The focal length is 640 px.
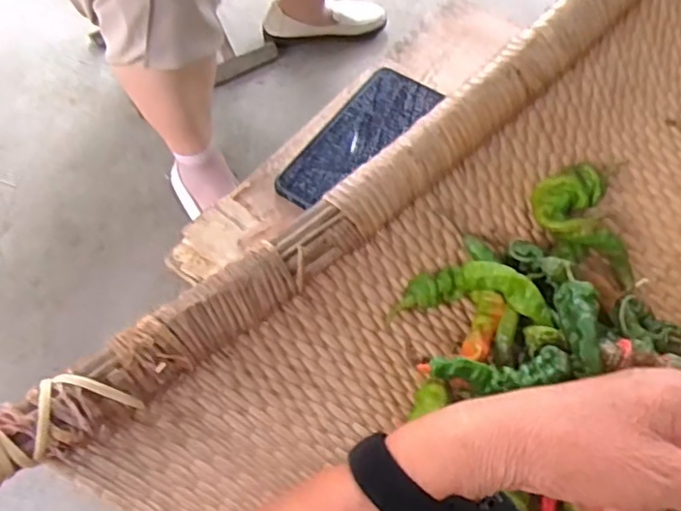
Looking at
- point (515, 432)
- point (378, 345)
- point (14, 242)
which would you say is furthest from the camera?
point (14, 242)

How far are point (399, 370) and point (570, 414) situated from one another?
0.17m

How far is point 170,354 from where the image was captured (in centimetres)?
36.4

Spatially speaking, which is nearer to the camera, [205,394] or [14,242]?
[205,394]

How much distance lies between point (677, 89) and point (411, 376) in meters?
0.33

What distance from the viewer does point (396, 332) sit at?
0.44 m

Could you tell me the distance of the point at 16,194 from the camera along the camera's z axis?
39.46 inches

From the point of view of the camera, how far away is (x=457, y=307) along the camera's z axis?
0.46 metres

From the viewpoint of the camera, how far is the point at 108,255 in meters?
0.98

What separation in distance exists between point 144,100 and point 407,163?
493 mm

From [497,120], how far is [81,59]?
0.94 metres

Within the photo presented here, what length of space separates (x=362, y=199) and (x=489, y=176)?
0.11m

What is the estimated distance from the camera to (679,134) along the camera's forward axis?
0.52 m

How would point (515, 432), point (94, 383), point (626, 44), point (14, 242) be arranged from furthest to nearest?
point (14, 242) → point (626, 44) → point (94, 383) → point (515, 432)

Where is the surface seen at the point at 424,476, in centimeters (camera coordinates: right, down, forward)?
(3.6, 9.4, 27.2)

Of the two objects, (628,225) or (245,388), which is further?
(628,225)

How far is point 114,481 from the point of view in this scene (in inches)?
13.46

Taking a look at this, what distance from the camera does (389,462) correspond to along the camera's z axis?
28.5cm

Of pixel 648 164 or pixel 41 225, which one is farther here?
pixel 41 225

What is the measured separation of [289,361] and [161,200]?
0.72 metres

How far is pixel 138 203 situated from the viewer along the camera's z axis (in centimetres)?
105.4

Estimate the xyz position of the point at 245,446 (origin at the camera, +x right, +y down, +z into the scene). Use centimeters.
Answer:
(-5.6, 11.1, 37.2)

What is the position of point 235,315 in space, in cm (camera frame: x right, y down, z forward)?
(-6.4, 3.7, 38.6)
